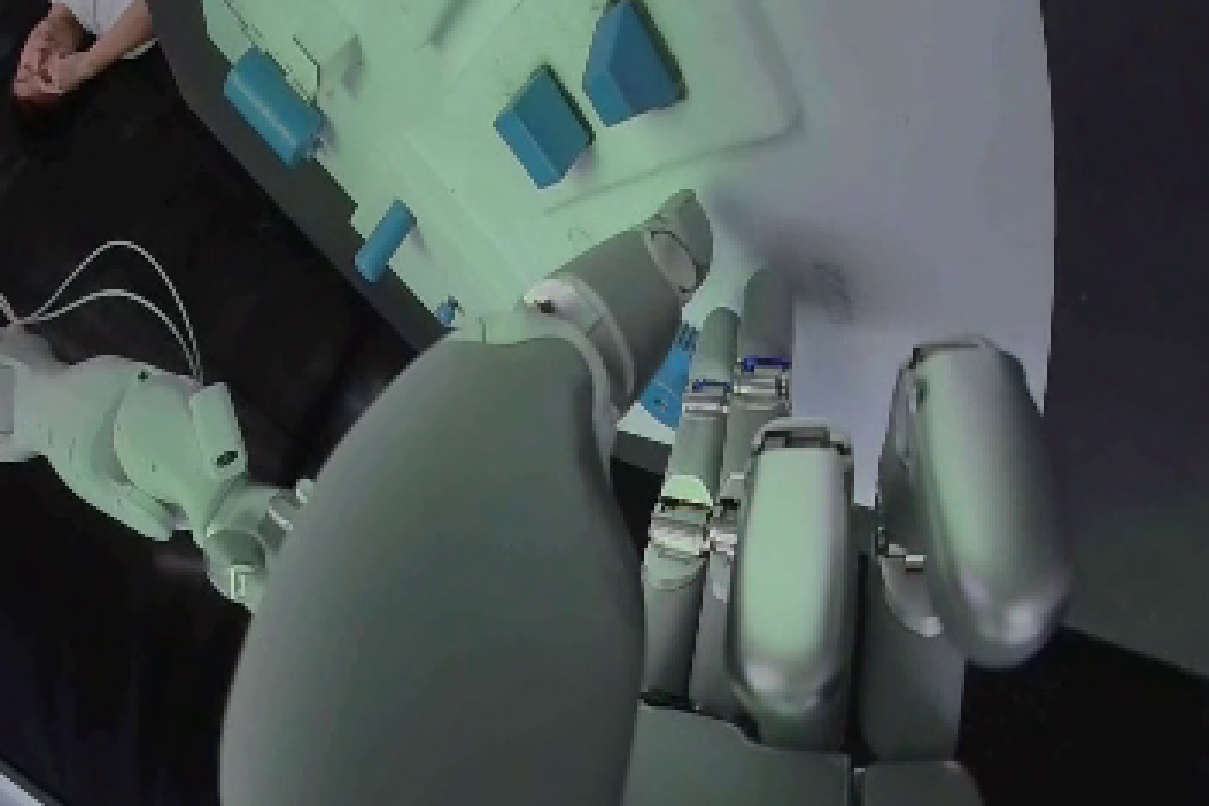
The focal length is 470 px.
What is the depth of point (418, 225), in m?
0.248
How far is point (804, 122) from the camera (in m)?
0.094
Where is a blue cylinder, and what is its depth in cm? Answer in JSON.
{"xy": [256, 87], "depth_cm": 20.0}
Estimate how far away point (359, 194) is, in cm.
29.5
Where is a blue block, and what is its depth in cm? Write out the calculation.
Location: (542, 122)
Edge pixels: (519, 93), (571, 166)
Apparent span = sqrt((571 - 519)^2 + (166 - 93)^2) = 90 px
Real span ≈ 2.2 cm
Distance from the camera = focal length * real span / apparent span = 470 * 2.2 / 90 = 11.5 cm
